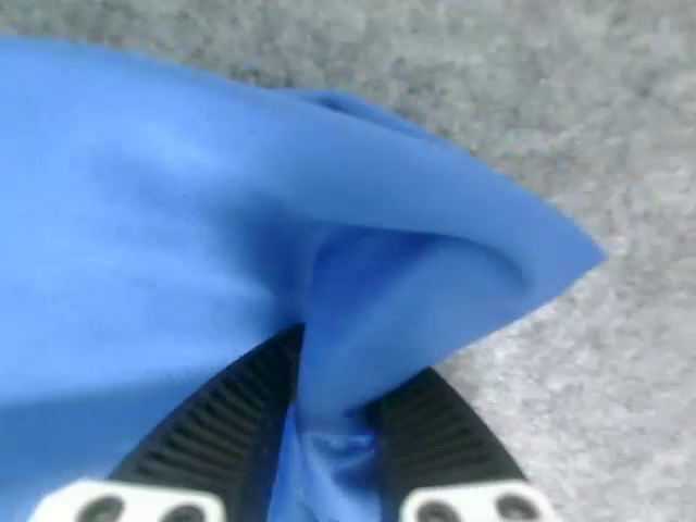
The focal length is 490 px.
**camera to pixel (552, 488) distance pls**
160 mm.

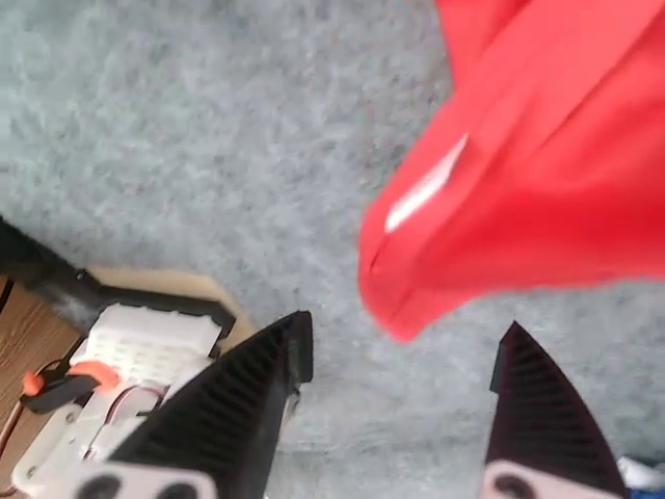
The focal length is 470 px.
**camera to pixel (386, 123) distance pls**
129 mm.

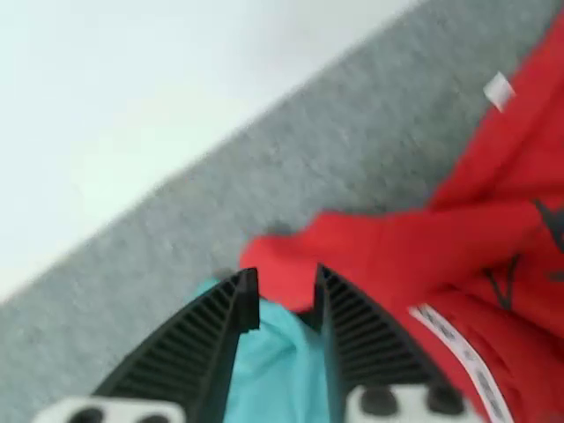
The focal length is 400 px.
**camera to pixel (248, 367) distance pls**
263 mm.

